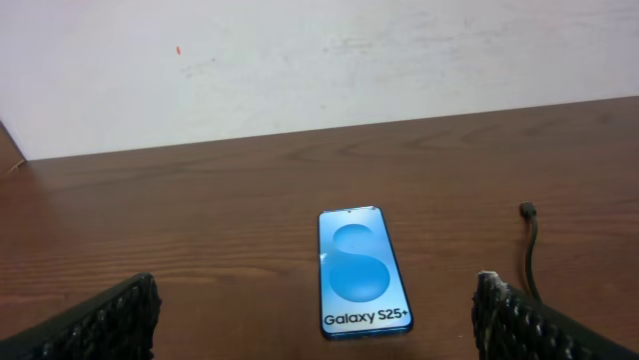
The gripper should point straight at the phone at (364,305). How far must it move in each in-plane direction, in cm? right 3.6 cm, down 14.0 cm
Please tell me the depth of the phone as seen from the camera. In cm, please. ~27.0 cm
